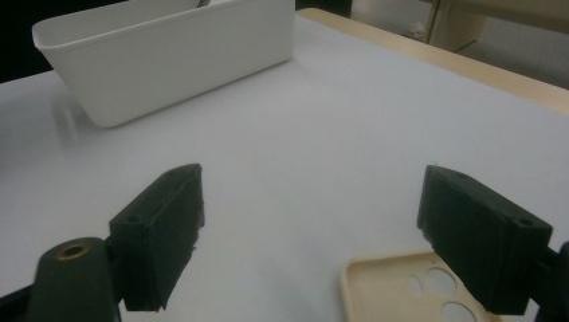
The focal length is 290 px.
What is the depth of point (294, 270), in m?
0.19
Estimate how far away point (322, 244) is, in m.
0.20
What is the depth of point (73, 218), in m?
0.23
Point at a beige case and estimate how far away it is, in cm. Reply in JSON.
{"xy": [404, 287], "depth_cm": 17.5}
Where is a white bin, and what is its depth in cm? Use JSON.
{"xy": [138, 54], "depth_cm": 28.2}
